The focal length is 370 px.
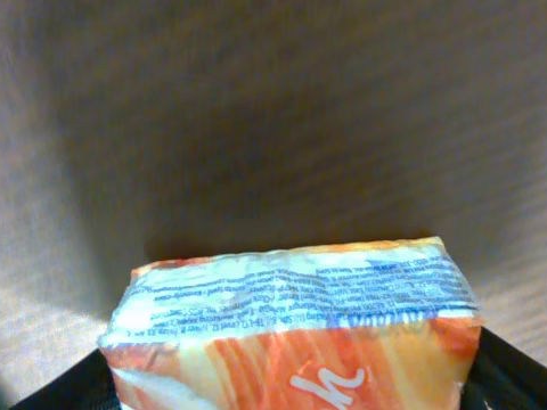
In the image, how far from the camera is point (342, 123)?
78 millimetres

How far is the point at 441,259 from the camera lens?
0.262 ft

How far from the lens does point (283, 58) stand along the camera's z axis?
0.237ft

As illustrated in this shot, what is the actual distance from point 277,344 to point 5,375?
0.285 feet

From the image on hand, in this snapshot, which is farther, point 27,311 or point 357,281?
point 27,311

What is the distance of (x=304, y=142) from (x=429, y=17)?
34 mm

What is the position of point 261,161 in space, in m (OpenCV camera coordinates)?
(-0.002, -0.010, 0.080)

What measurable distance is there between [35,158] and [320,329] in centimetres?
6.9

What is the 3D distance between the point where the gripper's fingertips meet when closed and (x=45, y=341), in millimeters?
64

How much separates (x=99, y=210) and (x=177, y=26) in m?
0.044

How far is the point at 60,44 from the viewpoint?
7.1 centimetres

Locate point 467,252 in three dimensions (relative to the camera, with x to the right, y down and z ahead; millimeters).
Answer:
(49, 12, 90)

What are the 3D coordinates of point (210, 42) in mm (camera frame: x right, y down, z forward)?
(-12, -31, 71)

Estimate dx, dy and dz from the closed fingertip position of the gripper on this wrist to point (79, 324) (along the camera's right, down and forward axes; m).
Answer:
(-0.054, -0.003, 0.003)

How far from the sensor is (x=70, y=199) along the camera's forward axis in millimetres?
84

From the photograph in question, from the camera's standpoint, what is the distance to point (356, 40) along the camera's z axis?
0.071 meters

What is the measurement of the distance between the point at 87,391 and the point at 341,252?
0.183ft

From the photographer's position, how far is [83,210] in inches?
3.35

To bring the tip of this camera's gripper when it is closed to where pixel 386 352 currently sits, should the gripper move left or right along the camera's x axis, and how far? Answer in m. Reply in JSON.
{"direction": "right", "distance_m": 0.018}

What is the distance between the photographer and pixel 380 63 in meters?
0.073

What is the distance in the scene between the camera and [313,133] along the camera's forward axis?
7.8 centimetres
